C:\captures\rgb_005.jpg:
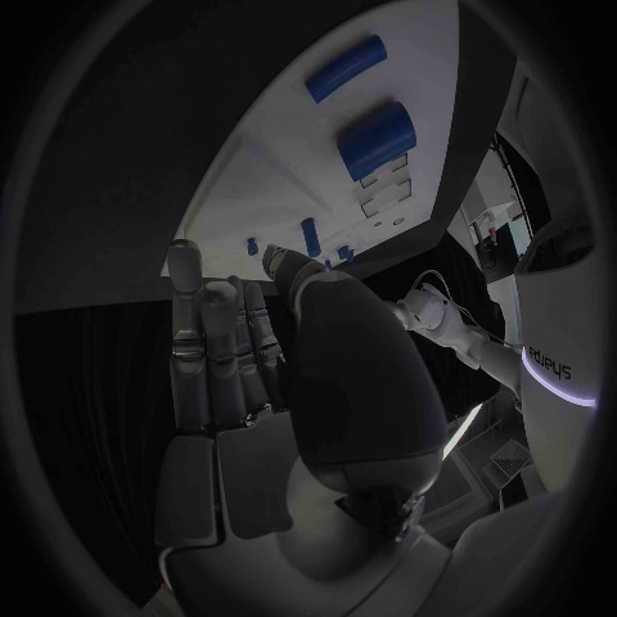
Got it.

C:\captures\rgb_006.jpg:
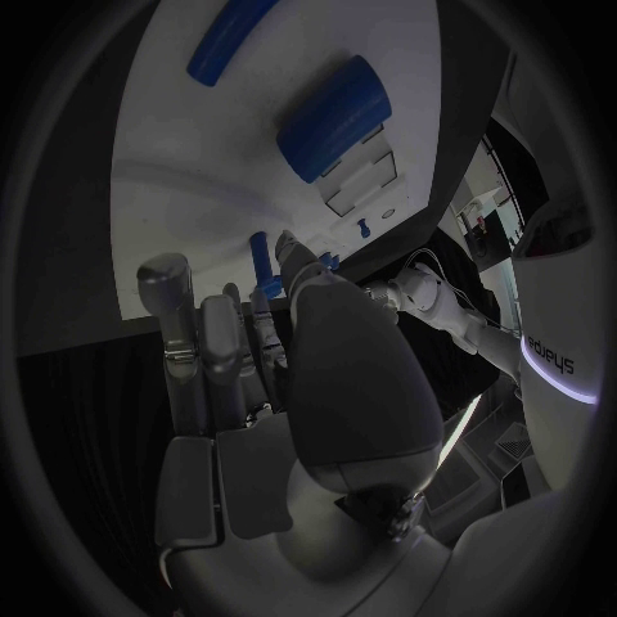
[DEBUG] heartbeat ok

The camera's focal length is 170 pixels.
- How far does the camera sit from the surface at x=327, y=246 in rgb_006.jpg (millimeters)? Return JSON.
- {"answer_mm": 271}
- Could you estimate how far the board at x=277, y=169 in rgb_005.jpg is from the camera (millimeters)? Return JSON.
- {"answer_mm": 128}
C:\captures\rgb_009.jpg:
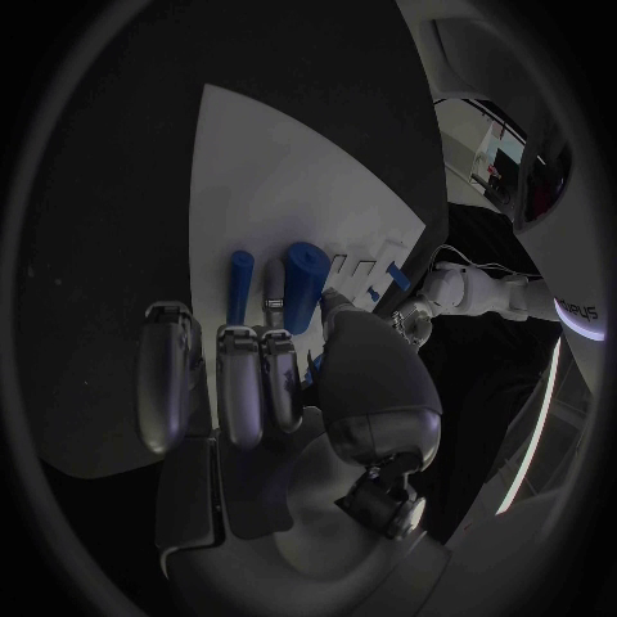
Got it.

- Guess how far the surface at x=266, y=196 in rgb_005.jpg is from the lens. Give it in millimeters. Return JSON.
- {"answer_mm": 151}
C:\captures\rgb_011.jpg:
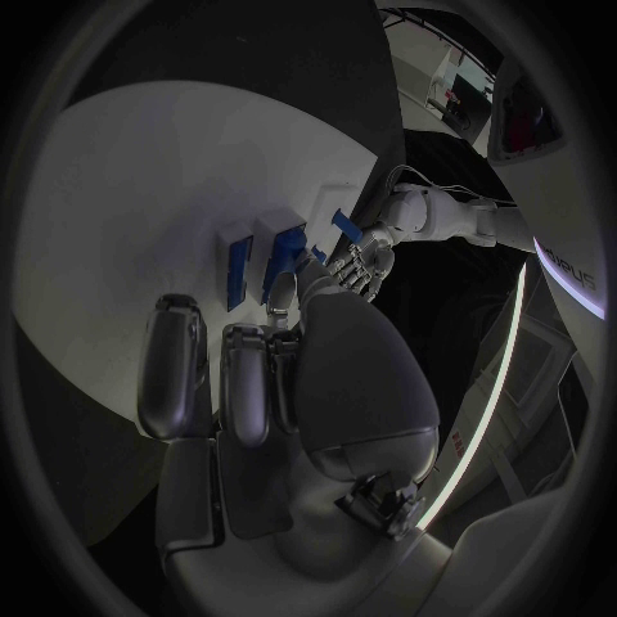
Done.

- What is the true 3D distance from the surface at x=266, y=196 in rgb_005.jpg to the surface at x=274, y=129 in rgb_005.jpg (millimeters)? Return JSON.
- {"answer_mm": 58}
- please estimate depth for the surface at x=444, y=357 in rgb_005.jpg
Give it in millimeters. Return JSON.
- {"answer_mm": 1150}
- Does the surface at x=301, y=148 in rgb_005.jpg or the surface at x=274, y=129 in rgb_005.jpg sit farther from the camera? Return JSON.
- {"answer": "surface at x=301, y=148 in rgb_005.jpg"}
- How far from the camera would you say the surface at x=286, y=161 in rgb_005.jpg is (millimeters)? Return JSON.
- {"answer_mm": 126}
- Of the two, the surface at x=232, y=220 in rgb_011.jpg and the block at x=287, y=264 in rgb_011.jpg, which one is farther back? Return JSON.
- {"answer": "block at x=287, y=264 in rgb_011.jpg"}
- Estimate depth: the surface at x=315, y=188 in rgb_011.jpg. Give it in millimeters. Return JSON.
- {"answer_mm": 141}
